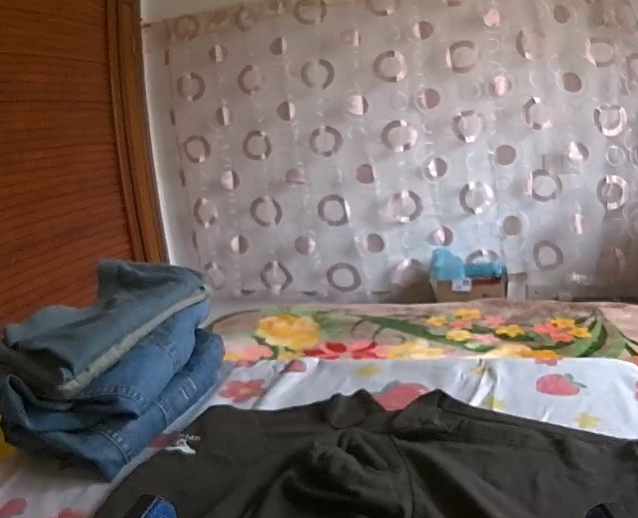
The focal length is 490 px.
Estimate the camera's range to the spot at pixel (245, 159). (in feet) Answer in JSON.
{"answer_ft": 7.4}

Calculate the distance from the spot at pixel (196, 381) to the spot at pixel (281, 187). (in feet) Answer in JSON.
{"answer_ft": 5.9}

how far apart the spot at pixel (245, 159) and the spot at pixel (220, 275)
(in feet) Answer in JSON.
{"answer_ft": 1.9}

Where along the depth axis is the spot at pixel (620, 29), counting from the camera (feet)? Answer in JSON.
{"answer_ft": 5.5}

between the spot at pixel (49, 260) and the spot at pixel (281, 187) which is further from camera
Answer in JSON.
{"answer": "spot at pixel (281, 187)"}

